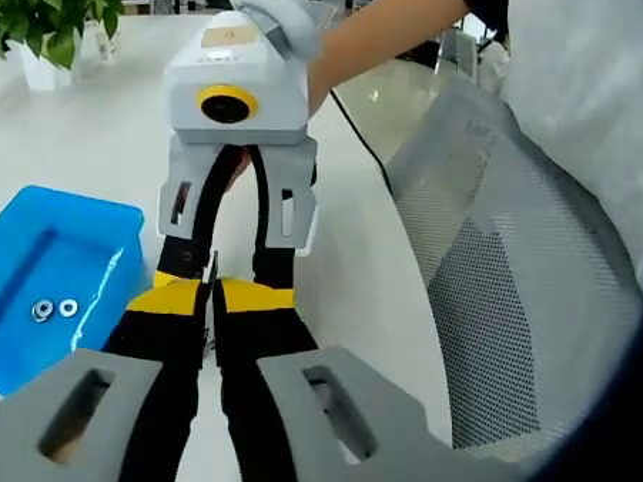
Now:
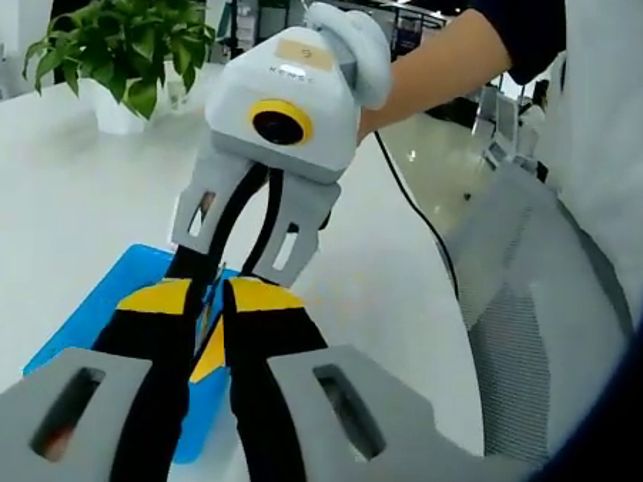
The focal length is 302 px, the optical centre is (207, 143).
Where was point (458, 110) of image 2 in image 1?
[418, 53]
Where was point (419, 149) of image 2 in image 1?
[382, 89]
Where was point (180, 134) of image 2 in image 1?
[111, 82]
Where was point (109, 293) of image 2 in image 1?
[3, 236]
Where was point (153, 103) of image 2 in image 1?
[71, 52]
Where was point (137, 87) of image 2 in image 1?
[54, 40]
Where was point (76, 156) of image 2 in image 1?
[4, 117]
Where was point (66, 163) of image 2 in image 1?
out of view
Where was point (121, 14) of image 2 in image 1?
out of view
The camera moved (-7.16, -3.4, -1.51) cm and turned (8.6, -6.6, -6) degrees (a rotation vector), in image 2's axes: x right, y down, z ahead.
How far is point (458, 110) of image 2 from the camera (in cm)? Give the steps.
Same point in image 1: (418, 53)
Lens distortion: too large to triangulate
Estimated depth ≈ 393.6 cm
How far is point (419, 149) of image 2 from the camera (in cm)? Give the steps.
Same point in image 1: (382, 89)
Lens distortion: too large to triangulate
Estimated depth ≈ 305.8 cm
